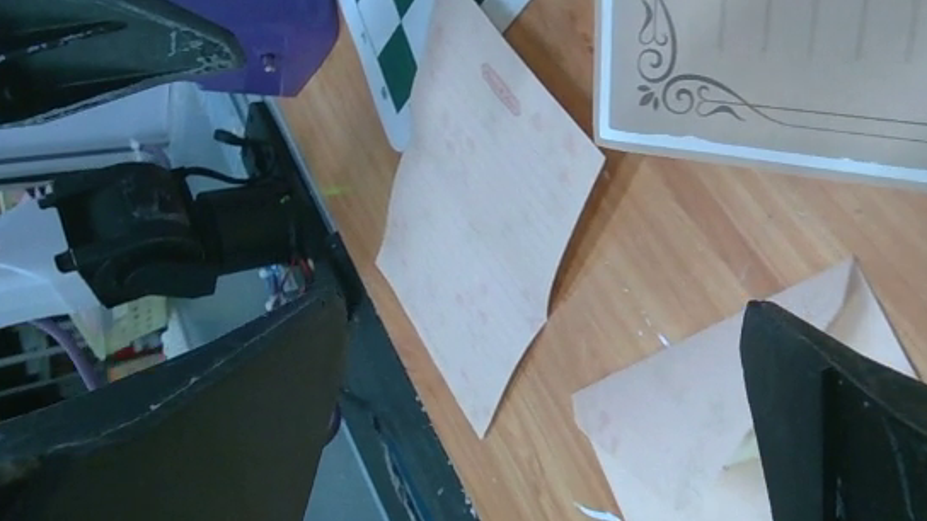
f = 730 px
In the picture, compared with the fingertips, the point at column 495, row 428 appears lower.
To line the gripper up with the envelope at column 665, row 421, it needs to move 0.04 m to the right.
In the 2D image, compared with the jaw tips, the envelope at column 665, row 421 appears lower.
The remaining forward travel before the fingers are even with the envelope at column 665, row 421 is 0.04 m.
